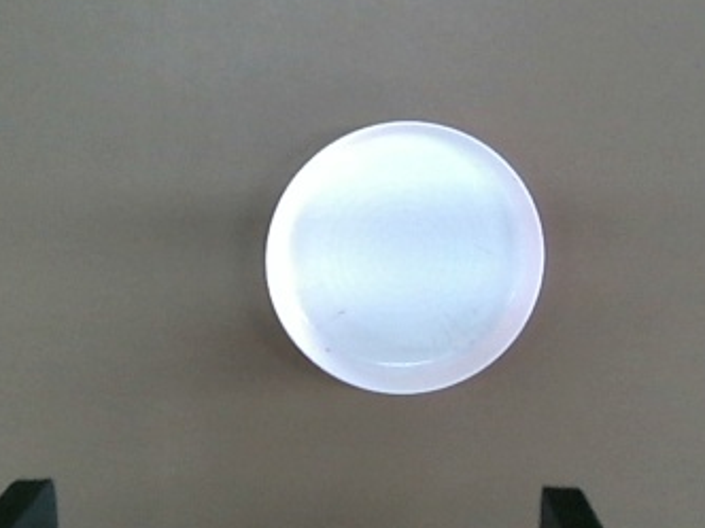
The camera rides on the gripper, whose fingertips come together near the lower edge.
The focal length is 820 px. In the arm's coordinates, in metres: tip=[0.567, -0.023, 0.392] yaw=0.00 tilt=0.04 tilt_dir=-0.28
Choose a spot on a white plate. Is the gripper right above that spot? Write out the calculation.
White plate: at (404, 257)
Going straight down, the gripper lands at: (314, 221)
Error right in the image ≈ 0.061 m
Error up in the image ≈ -0.027 m
Image right, in the arm's axes = (cos(yaw), sin(yaw)) = (cos(0.00), sin(0.00)) = (1.000, 0.000)
Image up, in the arm's axes = (-sin(yaw), cos(yaw)) = (0.000, 1.000)
Move = error right × image right + error up × image up = 0.061 × (1.000, 0.000) + (-0.027) × (0.000, 1.000) = (0.061, -0.027) m
Goal = tip + move = (0.567, -0.023) + (0.061, -0.027) = (0.628, -0.050) m
Length of the move = √(0.061² + (-0.027)²) = 0.067 m
Lined up (within 0.02 m)? 0.067 ≥ 0.02, so no
